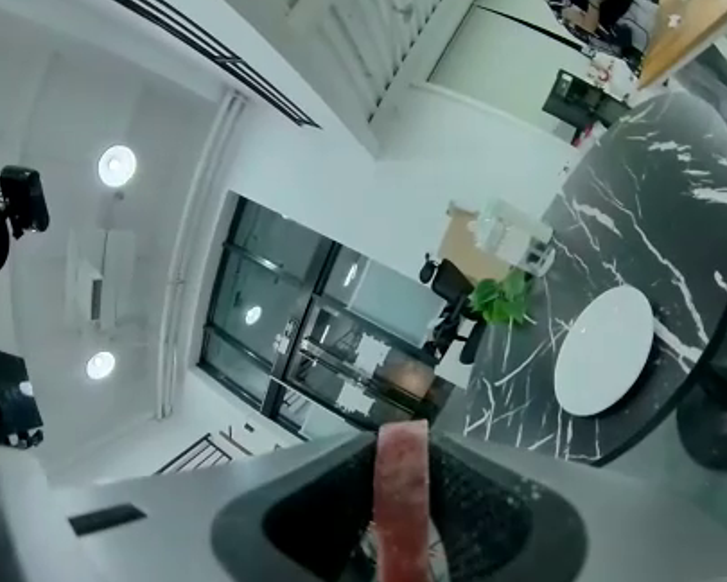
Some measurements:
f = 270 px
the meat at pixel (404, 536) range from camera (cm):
7.8
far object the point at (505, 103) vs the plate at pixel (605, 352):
point at (505, 103)
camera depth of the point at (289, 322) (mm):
4297
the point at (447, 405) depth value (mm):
3414
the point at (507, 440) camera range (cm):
34.5
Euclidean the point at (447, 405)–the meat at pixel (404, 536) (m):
3.817
